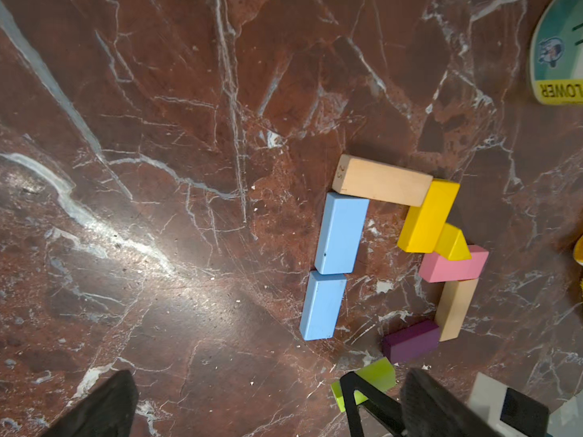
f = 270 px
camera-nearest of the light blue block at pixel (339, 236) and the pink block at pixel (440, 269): light blue block
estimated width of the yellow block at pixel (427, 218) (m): 0.033
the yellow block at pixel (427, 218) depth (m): 0.223
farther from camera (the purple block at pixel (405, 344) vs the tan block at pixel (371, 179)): purple block
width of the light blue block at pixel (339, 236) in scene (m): 0.032
